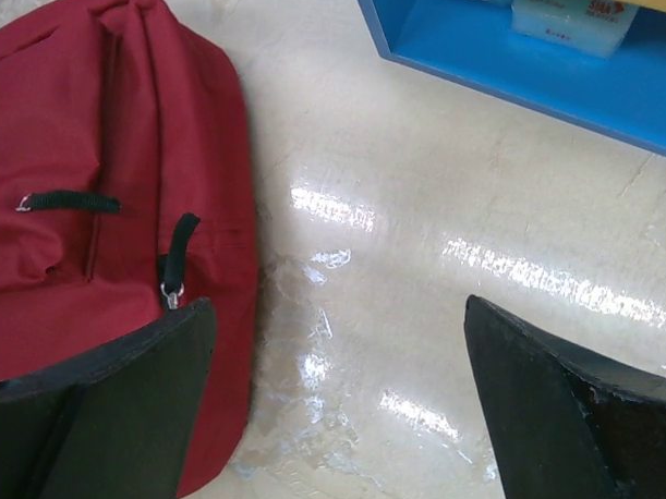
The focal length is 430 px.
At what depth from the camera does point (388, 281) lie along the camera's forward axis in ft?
1.057

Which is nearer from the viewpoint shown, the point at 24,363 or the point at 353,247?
the point at 24,363

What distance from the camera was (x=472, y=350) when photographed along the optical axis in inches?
5.51

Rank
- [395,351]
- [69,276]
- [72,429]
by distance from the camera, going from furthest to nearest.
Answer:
[395,351]
[69,276]
[72,429]

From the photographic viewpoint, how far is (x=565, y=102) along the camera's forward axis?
28.5cm

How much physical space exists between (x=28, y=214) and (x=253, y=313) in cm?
15.3

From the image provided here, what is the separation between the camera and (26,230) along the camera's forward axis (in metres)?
0.240

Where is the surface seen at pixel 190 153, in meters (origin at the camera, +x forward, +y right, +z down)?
(0.292, -0.096, -0.065)

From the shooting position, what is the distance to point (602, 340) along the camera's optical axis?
274 millimetres

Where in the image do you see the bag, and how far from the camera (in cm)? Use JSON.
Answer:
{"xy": [104, 206], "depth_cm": 25.4}

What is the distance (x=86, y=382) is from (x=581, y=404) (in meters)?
0.089

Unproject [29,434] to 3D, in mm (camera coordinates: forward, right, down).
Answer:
(62, -44, 27)

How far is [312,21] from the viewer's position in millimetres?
362

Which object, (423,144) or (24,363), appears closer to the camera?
(24,363)

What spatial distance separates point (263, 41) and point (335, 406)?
31.2 cm

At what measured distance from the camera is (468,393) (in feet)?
0.975

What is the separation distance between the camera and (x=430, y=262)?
0.314 metres

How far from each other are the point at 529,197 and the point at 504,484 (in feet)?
0.748
